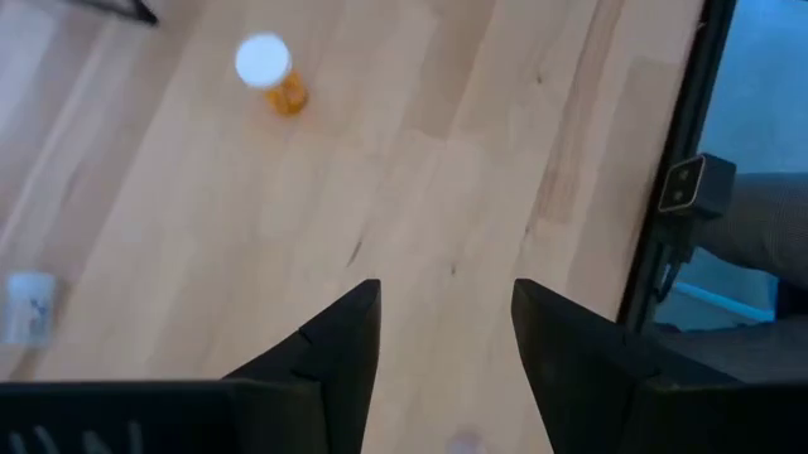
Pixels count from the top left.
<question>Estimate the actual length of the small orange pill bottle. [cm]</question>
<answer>7.4</answer>
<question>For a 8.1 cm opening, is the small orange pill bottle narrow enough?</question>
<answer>yes</answer>
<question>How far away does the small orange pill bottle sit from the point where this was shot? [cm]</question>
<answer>33.3</answer>
